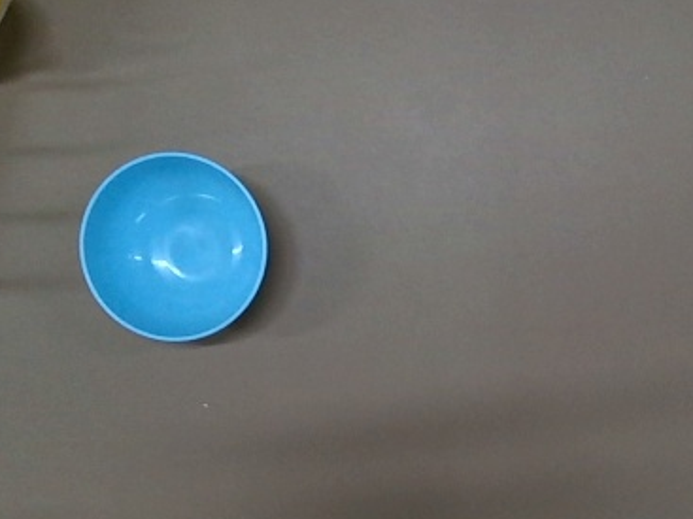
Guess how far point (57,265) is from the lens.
60.0 cm

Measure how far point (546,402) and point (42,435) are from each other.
40.0 cm

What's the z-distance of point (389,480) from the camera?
56.7 cm

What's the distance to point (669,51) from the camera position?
54.1 cm

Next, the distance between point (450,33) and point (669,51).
16.8 cm

